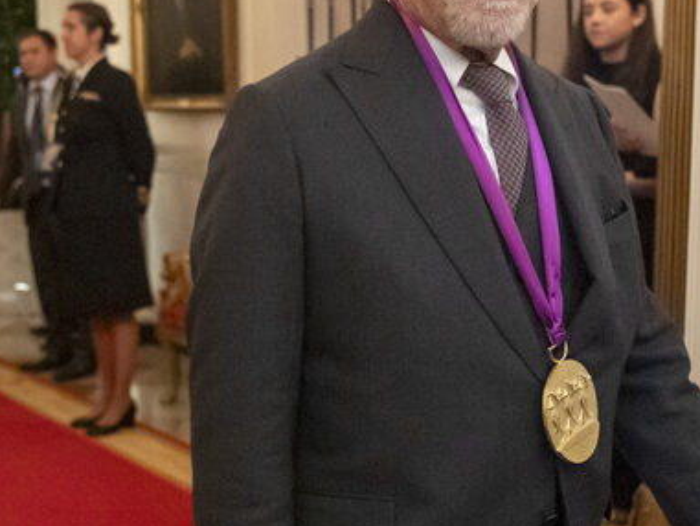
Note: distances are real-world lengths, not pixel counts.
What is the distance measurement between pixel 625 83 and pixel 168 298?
2.59m

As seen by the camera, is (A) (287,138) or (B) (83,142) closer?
(A) (287,138)

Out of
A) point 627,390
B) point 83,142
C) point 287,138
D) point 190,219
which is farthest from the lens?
point 190,219

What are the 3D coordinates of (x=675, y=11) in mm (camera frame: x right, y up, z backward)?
(788, 613, -2674)

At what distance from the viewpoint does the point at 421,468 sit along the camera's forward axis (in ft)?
4.19

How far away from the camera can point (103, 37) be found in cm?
492

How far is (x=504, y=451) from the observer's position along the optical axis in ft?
4.26

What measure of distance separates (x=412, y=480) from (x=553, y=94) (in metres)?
0.58

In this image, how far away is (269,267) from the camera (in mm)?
1233

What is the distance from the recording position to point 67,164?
187 inches

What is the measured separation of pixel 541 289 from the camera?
133 centimetres

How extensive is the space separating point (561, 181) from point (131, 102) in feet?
11.9

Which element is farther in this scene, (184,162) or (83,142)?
(184,162)

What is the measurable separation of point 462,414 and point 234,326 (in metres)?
0.28

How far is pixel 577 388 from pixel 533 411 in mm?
78

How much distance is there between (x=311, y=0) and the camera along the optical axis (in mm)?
4943

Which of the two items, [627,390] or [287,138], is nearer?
[287,138]

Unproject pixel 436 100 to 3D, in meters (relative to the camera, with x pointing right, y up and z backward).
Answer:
(0.10, 0.20, -1.32)

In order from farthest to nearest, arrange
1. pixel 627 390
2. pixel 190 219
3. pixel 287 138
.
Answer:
pixel 190 219 > pixel 627 390 > pixel 287 138

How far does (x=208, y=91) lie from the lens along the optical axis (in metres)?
5.31

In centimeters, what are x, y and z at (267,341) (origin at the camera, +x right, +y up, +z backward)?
(-10, -9, -124)

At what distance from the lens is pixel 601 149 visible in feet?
5.06

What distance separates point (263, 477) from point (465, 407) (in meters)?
0.24
